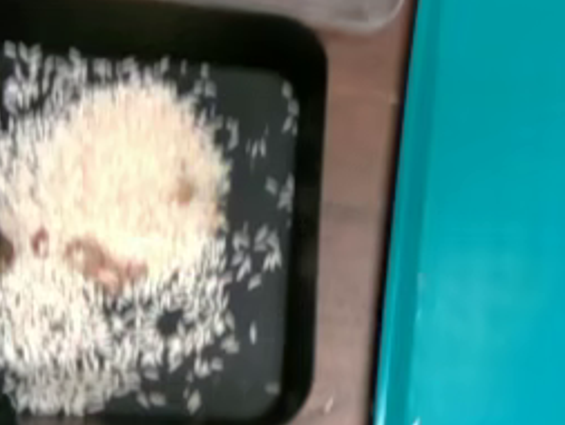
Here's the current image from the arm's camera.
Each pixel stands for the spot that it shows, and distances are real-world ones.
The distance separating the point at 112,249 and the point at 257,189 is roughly seven centimetres.
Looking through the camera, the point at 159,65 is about thirty-six centimetres away.
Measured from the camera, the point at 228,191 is thirty-four centimetres away.
